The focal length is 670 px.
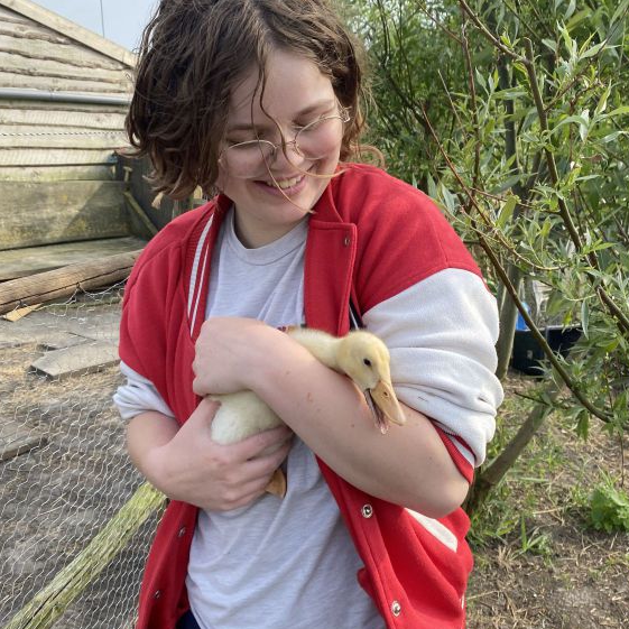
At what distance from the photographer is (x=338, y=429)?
971 millimetres

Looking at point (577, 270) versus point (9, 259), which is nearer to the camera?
point (577, 270)

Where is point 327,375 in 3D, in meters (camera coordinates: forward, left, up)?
(1.01, -0.02, -0.09)

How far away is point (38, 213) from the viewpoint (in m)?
7.71

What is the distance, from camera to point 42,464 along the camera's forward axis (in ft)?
11.9

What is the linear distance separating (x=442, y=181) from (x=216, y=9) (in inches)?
32.8

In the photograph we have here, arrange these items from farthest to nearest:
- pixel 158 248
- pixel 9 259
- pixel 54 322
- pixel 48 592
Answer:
pixel 9 259
pixel 54 322
pixel 48 592
pixel 158 248

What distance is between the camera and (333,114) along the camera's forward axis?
3.73ft

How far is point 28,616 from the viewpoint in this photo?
1.91m

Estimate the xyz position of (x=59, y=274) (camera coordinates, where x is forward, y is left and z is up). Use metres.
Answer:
(4.55, 1.73, 0.27)

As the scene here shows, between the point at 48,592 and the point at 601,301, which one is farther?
the point at 48,592

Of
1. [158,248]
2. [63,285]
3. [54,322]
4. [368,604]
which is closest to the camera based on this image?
[368,604]

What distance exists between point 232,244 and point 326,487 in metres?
0.50

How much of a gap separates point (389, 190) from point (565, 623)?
2188 mm

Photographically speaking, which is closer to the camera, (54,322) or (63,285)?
(63,285)

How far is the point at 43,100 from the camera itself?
25.2 ft

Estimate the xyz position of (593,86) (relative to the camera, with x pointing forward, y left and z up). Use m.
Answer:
(1.27, -0.53, 0.43)

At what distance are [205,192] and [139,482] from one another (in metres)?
2.57

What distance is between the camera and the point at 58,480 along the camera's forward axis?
138 inches

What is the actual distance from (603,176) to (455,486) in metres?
1.17

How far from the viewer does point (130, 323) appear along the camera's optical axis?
4.40 ft

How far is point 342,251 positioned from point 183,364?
1.26 ft

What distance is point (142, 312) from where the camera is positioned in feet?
4.37
